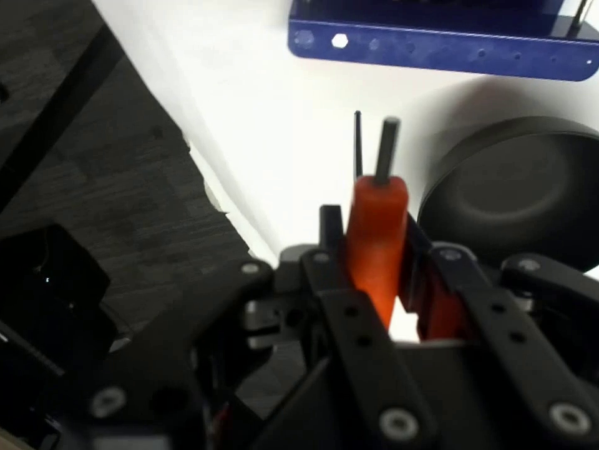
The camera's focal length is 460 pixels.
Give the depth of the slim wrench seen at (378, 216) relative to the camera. 14.1 centimeters.
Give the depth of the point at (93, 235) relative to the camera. 190.9 centimeters.
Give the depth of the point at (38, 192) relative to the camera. 178.2 centimeters.
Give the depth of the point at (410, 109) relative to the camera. 40.3 centimeters.
